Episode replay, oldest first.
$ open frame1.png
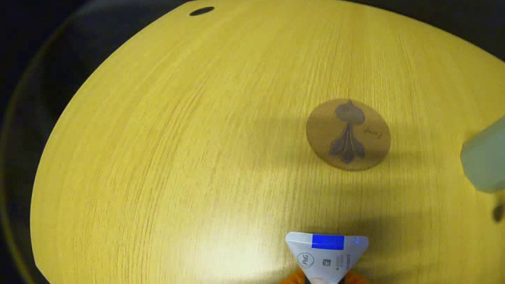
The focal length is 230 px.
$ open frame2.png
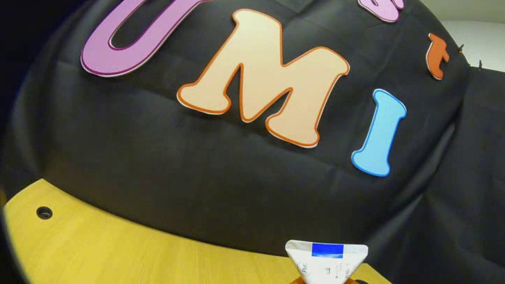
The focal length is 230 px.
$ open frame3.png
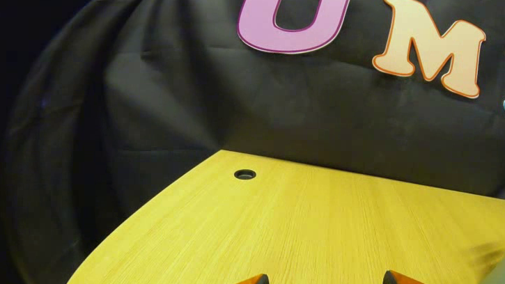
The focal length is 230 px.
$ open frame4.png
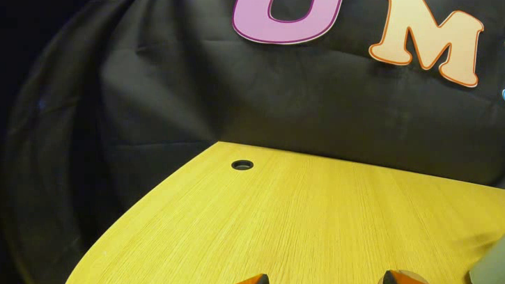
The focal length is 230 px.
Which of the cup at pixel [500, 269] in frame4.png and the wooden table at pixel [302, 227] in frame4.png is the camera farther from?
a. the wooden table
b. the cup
a
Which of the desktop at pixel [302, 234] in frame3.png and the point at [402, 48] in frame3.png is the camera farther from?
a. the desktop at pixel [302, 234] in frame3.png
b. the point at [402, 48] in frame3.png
b
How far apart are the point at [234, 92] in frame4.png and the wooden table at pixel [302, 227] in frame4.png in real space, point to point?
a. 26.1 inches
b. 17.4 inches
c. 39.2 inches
b
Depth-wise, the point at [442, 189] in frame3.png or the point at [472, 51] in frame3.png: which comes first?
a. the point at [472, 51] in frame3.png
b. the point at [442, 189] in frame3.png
a
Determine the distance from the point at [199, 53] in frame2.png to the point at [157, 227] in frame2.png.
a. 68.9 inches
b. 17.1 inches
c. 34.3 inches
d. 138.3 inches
b
